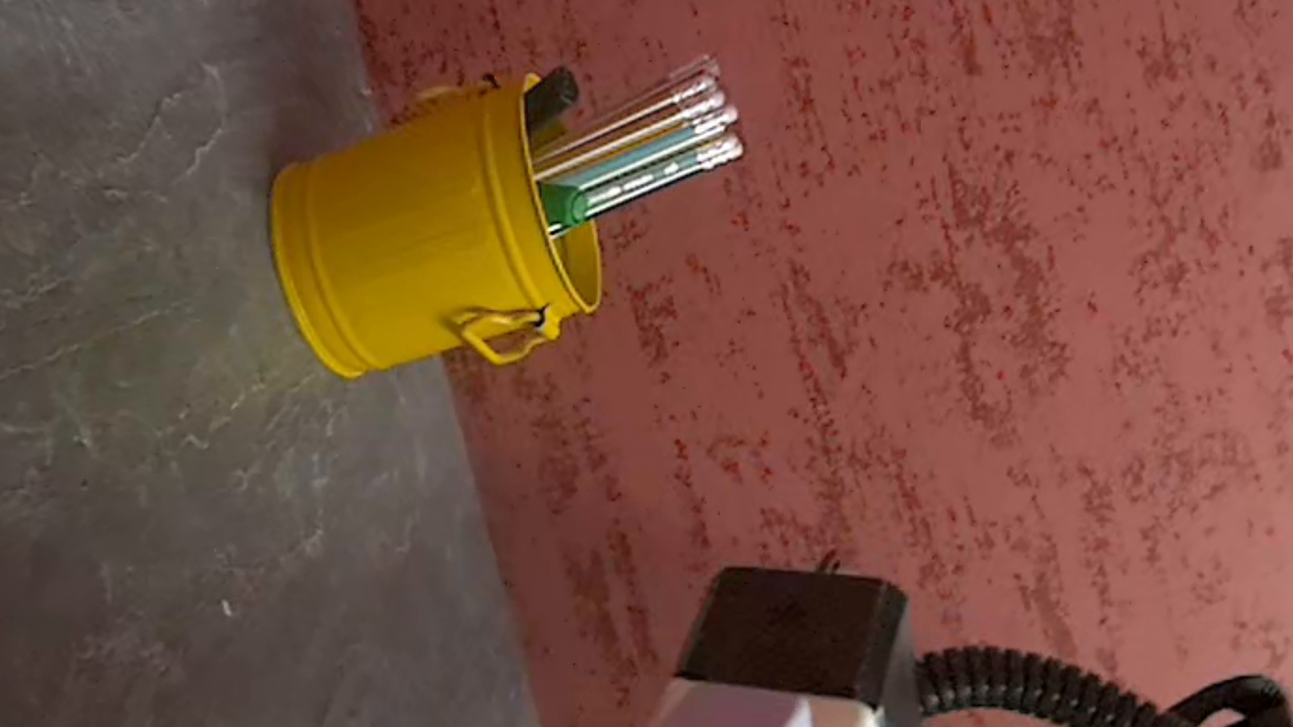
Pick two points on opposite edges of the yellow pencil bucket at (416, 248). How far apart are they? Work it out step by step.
Actual size: about 11.4 cm
Opposite edges: (290, 307), (538, 204)
Apparent size = sqrt((538 - 290)^2 + (307 - 204)^2) = 269 px
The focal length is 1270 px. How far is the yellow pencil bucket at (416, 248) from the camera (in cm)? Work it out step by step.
Depth = focal length * actual size / apparent size = 1270 * 11.4 / 269 = 53.8 cm
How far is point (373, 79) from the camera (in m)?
0.75
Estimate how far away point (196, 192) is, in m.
0.48
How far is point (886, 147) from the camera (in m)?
0.67
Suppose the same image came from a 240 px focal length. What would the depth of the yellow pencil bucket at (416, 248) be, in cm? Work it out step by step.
Depth = focal length * actual size / apparent size = 240 * 11.4 / 269 = 10.2 cm
